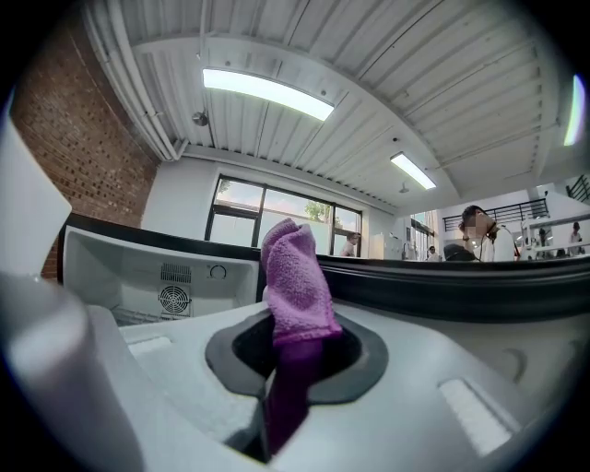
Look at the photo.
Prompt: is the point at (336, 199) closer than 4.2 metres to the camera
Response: Yes.

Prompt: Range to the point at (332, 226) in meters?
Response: Around 3.05 metres.

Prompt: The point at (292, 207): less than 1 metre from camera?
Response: No.

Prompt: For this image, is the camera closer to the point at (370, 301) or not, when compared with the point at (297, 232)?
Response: Yes.

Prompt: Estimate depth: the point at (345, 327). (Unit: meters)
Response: Around 0.06 metres.

